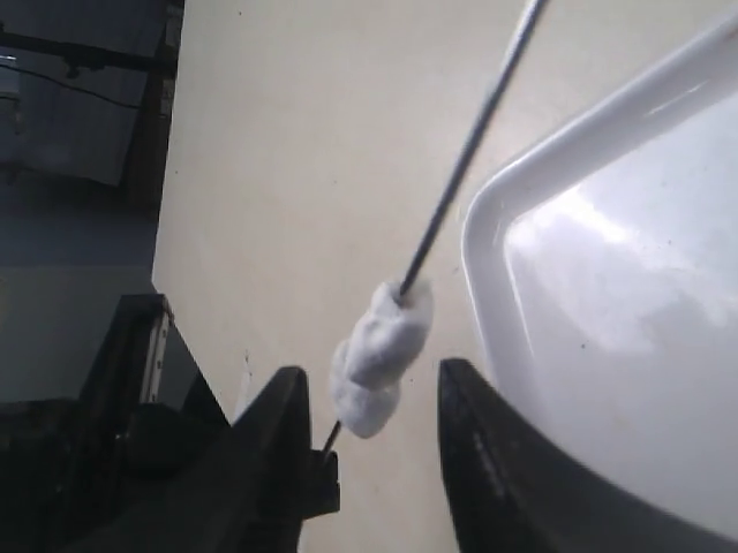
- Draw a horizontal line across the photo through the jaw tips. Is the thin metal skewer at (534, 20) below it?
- No.
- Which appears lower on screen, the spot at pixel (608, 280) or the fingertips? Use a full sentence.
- In the photo, the fingertips appear lower than the spot at pixel (608, 280).
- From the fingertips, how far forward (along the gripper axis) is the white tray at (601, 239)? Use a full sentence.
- The along-axis distance from the fingertips to the white tray works out to 8.6 cm.
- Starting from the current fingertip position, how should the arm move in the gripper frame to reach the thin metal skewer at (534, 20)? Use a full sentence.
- To land the fingertips on the thin metal skewer at (534, 20), translate the gripper 6.5 cm right, 8.1 cm up and 14.1 cm forward.
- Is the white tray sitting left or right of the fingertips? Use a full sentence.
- From the hand's current position, the white tray is to the right.
